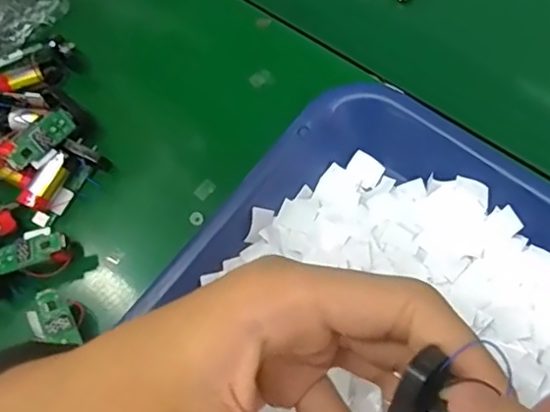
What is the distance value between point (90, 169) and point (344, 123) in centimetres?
15.5

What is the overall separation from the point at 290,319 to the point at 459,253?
175 millimetres

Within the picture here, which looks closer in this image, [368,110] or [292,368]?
[292,368]

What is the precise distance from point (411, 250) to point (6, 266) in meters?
0.218

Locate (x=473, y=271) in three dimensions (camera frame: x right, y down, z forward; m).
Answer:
(0.105, 0.034, 0.297)

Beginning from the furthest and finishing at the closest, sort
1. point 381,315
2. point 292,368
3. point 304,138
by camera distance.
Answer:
point 304,138
point 292,368
point 381,315

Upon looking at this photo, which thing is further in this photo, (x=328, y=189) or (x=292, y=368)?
(x=328, y=189)

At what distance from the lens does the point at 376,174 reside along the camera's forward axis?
1.102ft

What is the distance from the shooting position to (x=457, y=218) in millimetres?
310

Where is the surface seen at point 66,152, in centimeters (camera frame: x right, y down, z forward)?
(-11.8, -3.1, 35.3)

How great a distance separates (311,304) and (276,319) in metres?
0.010

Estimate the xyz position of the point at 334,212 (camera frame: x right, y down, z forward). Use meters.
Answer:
(0.034, 0.004, 0.322)

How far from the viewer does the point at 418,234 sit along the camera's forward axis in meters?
0.310

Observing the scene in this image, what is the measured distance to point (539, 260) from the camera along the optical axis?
295 mm

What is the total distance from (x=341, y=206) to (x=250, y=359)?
178 millimetres

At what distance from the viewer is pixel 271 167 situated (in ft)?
1.047

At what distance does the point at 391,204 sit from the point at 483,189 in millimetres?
51

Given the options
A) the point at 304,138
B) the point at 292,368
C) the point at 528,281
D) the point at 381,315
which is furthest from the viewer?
the point at 304,138

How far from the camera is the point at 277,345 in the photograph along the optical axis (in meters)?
0.157

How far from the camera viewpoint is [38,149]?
1.117 ft

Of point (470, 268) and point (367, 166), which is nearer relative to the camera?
point (470, 268)

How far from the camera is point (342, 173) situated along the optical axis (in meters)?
0.335

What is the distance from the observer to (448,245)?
305mm
